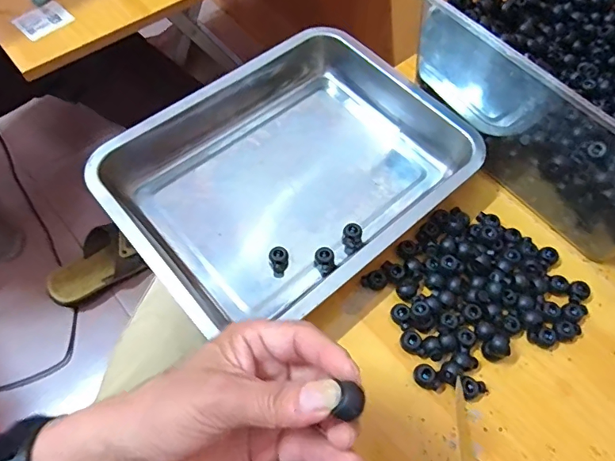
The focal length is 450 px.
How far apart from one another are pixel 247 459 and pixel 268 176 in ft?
0.91

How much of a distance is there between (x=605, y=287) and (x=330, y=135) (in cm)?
29.8

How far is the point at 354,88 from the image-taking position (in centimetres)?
53.0

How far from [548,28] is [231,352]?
49.9 centimetres

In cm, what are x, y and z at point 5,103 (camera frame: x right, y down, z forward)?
(-45.3, -19.1, 68.2)

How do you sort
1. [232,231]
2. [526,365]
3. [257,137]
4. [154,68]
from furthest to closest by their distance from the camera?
[154,68] → [257,137] → [232,231] → [526,365]

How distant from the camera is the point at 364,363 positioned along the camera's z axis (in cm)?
37.4

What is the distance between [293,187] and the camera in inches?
17.84

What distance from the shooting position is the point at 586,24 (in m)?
0.51

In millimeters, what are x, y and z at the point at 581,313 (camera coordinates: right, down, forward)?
(236, 72, 393)

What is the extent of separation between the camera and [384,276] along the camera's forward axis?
401mm

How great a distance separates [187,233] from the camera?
433 millimetres

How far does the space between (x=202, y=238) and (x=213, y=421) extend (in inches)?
9.24

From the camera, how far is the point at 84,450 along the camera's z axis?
0.23 meters

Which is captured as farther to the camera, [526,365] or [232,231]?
[232,231]

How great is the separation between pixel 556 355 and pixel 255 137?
35.2 centimetres

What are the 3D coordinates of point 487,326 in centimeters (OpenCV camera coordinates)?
(15.1, 8.1, 38.1)

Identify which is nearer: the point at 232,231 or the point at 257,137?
the point at 232,231

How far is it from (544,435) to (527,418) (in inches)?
0.64

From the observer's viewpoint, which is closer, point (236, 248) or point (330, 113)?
point (236, 248)

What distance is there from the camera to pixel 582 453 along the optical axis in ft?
1.15

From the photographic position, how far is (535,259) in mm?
414

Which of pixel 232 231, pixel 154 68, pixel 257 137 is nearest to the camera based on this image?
pixel 232 231
